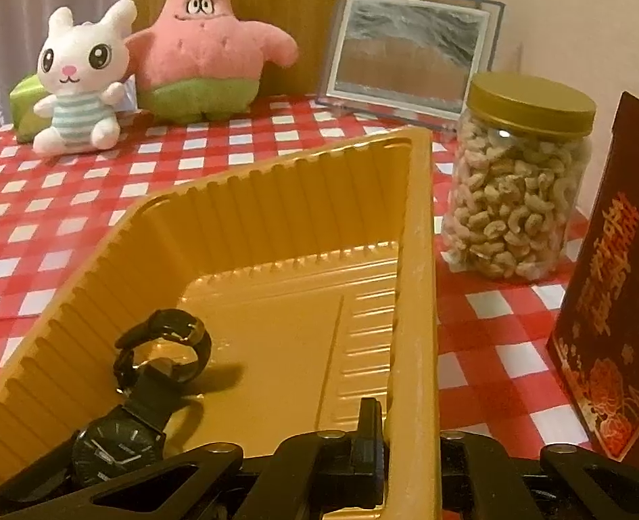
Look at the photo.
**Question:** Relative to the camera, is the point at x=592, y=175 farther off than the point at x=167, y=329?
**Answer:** Yes.

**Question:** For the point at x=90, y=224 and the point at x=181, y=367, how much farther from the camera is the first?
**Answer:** 206 millimeters.

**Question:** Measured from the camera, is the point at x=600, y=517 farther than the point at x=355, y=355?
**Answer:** No.

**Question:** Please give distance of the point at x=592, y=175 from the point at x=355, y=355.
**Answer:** 351 millimeters.

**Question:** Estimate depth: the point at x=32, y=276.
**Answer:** 365 millimeters.

